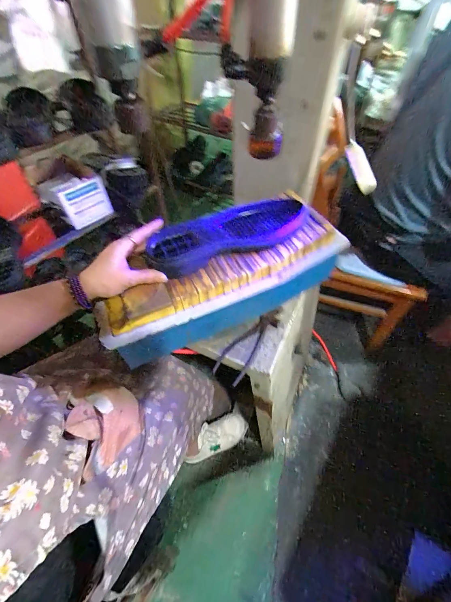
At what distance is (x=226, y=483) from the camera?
0.98 meters

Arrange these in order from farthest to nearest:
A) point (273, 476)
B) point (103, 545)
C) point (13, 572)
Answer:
point (273, 476) > point (103, 545) > point (13, 572)

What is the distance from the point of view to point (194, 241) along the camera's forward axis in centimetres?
45.1

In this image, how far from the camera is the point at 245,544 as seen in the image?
0.87 m

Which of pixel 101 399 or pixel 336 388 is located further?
pixel 336 388

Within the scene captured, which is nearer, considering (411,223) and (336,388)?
(411,223)

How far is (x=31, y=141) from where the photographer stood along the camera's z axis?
0.56 m

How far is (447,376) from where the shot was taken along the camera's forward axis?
101.3cm

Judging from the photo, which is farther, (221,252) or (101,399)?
(101,399)

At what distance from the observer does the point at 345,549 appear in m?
0.86

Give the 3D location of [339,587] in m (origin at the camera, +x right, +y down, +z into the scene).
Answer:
(0.331, 0.834, 0.811)

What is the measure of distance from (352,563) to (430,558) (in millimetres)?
215

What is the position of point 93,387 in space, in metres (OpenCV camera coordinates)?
(-0.243, 0.159, 0.515)

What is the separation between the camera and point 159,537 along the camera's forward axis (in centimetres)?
85.4

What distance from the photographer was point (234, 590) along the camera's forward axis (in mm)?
803

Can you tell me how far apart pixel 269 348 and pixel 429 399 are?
0.87m

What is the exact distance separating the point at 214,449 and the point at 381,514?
22.81 inches

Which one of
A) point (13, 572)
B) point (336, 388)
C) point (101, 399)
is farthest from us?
point (336, 388)

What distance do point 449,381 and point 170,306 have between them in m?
1.11

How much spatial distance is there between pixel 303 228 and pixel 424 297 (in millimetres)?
676

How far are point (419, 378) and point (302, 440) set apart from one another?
1.659 feet

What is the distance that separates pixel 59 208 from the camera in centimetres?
69.6

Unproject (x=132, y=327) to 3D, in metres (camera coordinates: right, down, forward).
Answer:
(-0.136, 0.039, 0.407)
